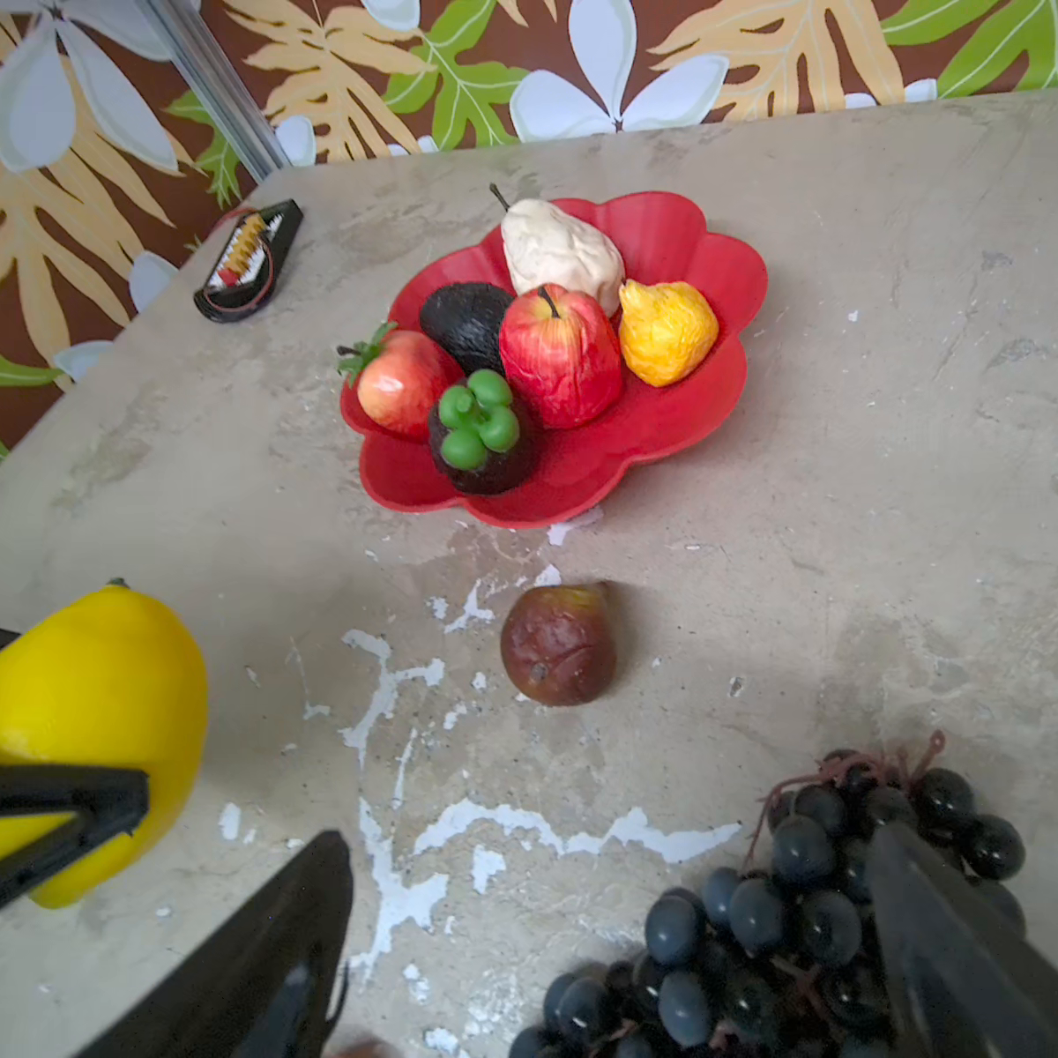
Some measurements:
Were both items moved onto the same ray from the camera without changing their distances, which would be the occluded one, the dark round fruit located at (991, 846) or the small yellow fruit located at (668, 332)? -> the small yellow fruit
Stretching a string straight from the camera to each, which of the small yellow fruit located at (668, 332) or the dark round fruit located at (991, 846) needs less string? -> the dark round fruit
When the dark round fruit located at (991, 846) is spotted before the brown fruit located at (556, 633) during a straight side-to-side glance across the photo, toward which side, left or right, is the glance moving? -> left
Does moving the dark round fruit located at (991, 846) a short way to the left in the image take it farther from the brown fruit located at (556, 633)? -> no
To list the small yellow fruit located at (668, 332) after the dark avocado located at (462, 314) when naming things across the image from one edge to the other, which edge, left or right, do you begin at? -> left
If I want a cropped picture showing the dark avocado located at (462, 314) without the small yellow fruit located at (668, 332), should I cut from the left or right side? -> right
